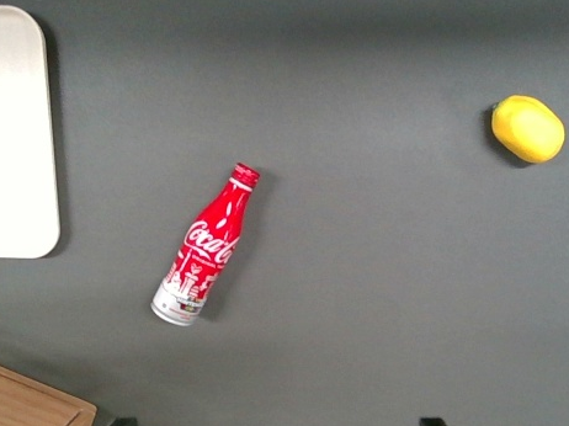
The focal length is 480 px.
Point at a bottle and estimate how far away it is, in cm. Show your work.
Location: (203, 248)
Edges: (169, 321), (249, 166)
Size in the image = sqrt((249 - 169)^2 + (321 - 166)^2) = 174 px
True size: about 19.0 cm
Distance = focal length * true size / size in the image = 480 * 19.0 / 174 = 52.4 cm
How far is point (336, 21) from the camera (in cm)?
50.1
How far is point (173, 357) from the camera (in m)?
0.57
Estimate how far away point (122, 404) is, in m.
0.58
